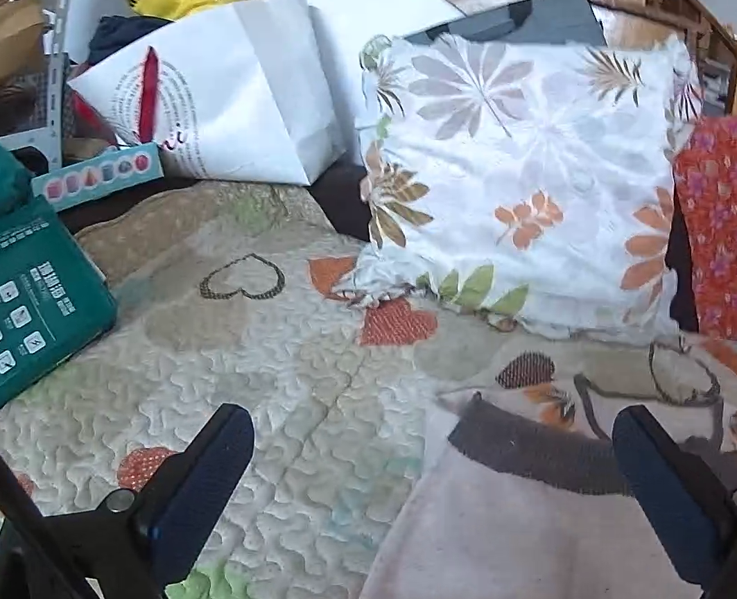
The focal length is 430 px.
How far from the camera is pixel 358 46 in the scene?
69.1cm

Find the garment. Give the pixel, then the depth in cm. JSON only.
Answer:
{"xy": [509, 567], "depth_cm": 22.7}

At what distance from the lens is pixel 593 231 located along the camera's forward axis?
43.6 cm

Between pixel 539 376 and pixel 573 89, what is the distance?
0.348 m

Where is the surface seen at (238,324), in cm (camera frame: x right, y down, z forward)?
(-14.3, 2.8, 44.9)

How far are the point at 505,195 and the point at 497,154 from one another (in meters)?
0.053

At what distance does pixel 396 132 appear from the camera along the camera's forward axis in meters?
0.554

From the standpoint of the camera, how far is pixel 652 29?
1.519 ft

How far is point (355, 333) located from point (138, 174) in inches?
16.06

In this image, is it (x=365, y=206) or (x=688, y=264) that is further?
(x=365, y=206)

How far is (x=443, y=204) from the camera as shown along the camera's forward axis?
505 mm

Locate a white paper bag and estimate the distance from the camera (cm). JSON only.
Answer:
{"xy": [232, 102], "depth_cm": 58.2}

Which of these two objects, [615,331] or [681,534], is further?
[615,331]

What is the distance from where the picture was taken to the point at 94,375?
34.3 cm

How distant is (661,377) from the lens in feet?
1.295

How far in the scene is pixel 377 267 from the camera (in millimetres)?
519

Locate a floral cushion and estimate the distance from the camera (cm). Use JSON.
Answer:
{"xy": [523, 179], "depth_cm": 47.0}

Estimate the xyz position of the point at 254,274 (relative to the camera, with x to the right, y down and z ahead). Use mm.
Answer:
(-149, -31, 540)

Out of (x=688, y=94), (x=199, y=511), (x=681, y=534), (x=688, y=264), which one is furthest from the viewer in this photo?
(x=688, y=264)

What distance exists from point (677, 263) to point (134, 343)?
2.259ft
